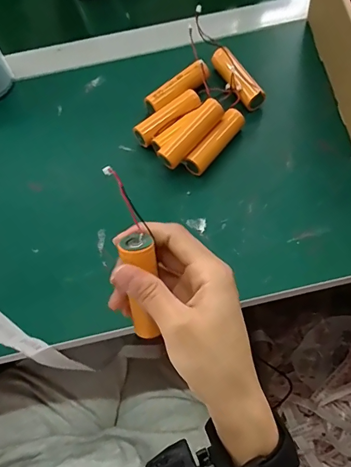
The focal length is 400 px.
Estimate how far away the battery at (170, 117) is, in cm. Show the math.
Edge pixels: (137, 139), (196, 92)
Actual size ~ 7.6 cm
Size in the image = sqrt((196 - 137)**2 + (139 - 92)**2) = 75 px
Distance = focal length * actual size / size in the image = 400 * 7.6 / 75 = 40.5 cm
